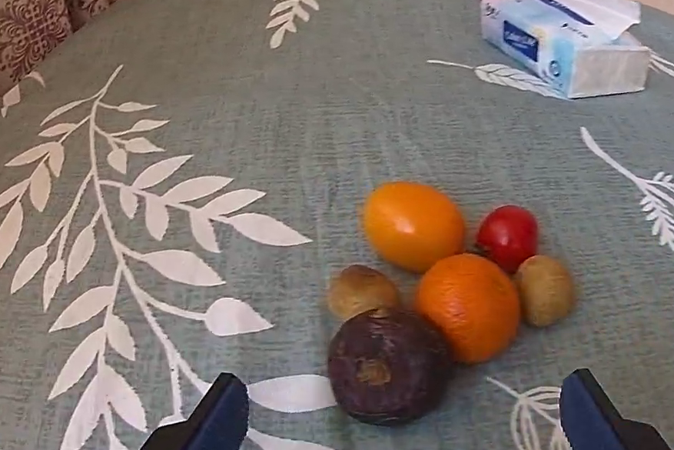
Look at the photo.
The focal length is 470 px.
Is it untrue that the small brown fruit @ x=547, y=292 is not right of the dark purple fruit @ x=390, y=361?
Yes

For someone facing the camera, would it be right to tell them the dark purple fruit @ x=390, y=361 is on their right compared to the small brown fruit @ x=547, y=292?
Yes

